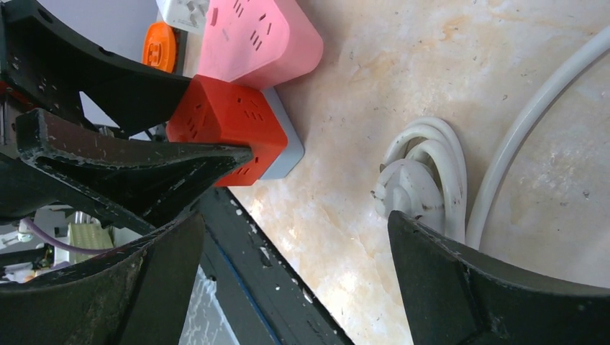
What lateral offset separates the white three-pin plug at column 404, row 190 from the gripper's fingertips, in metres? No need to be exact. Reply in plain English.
In the left-right direction, the white three-pin plug at column 404, row 190 is displaced from the claw by 0.05 m to the right.
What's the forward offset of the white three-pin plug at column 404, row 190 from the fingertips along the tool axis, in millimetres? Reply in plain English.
The white three-pin plug at column 404, row 190 lies ahead of the gripper tips, along the gripper axis, by 11 mm.
